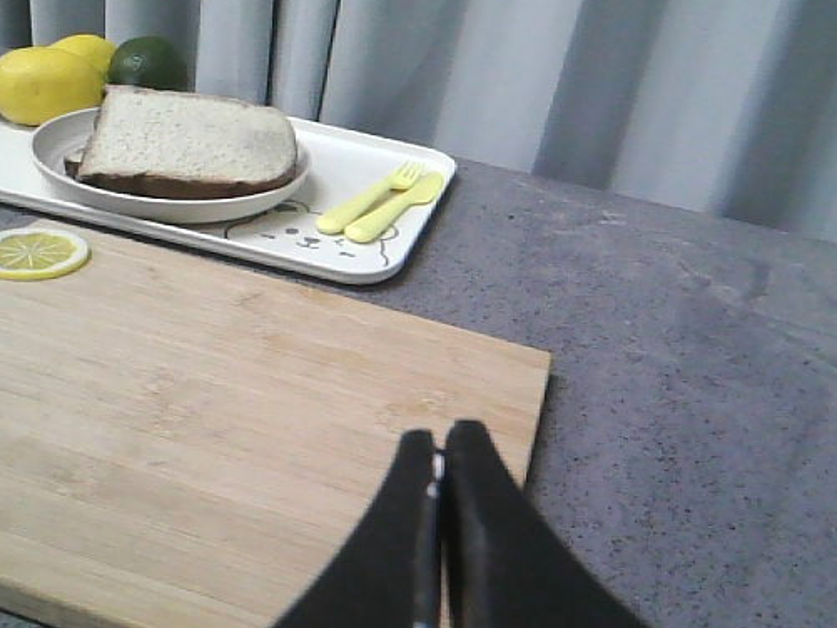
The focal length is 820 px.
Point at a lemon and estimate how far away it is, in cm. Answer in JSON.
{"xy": [27, 253], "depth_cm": 46.8}
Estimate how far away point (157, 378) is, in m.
0.392
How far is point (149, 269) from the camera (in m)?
0.481
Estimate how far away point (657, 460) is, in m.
0.425
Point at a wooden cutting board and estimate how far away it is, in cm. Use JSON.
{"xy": [152, 433], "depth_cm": 35.9}
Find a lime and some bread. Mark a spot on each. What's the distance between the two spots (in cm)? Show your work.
Lime: at (149, 60), depth ≈ 71.2 cm
Bread: at (161, 144), depth ≈ 56.8 cm
Offset in the image plane ≈ 10.9 cm
Depth offset = 71.2 - 56.8 = 14.4 cm
Straight-line distance = sqrt(offset in the image plane^2 + depth offset^2) = sqrt(10.9^2 + 14.4^2) = 18.1 cm
